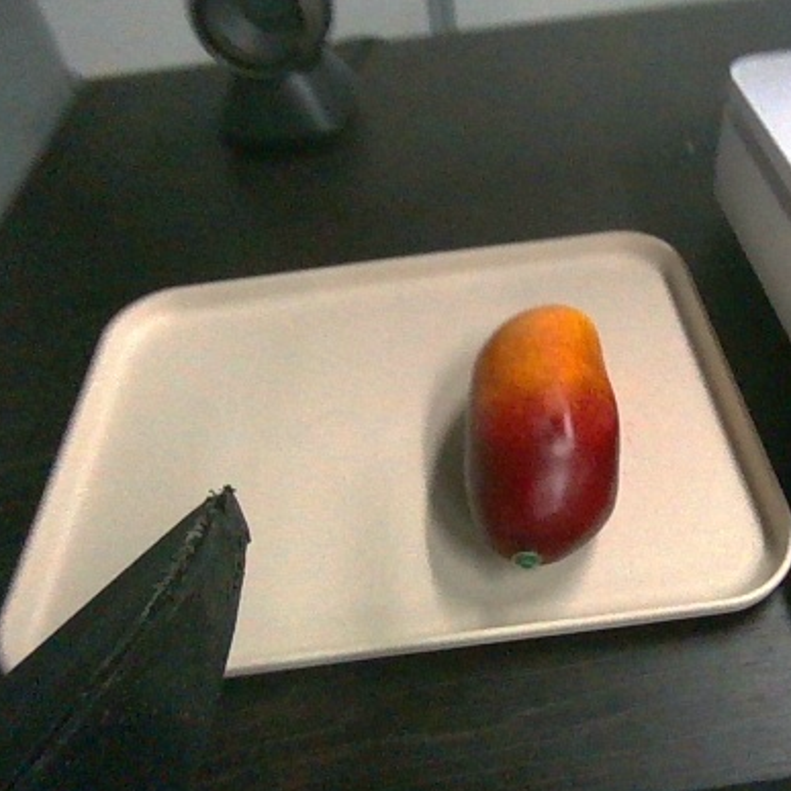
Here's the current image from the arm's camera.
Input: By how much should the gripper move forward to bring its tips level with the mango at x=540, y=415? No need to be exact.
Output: ~17 cm.
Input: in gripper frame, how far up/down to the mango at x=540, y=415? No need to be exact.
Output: 10 cm down.
